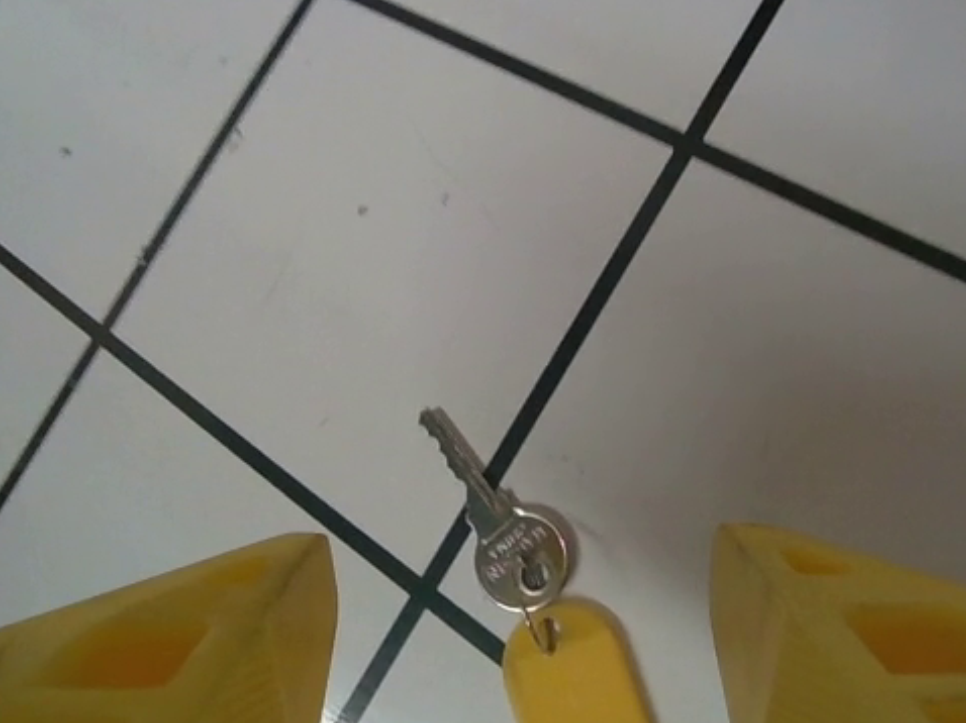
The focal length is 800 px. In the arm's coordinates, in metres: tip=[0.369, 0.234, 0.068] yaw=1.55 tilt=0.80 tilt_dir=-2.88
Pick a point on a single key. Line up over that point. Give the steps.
Single key: pixel (496, 536)
Where the gripper would land: (603, 553)
Offset right in the image ≈ -0.020 m
Offset up in the image ≈ 0.004 m
Image right, in the arm's axes = (cos(yaw), sin(yaw)) = (cos(1.55), sin(1.55)) = (0.021, 1.000)
Image up, in the arm's axes = (-sin(yaw), cos(yaw)) = (-1.000, 0.021)
Move = offset right × image right + offset up × image up = -0.020 × (0.021, 1.000) + 0.004 × (-1.000, 0.021) = (-0.004, -0.020) m
Goal = tip + move = (0.369, 0.234) + (-0.004, -0.020) = (0.365, 0.214) m
Length of the move = √((-0.004)² + (-0.020)²) = 0.02040 m
Lined up before moving (within 0.02 m)? 0.02040 ≥ 0.02, so no
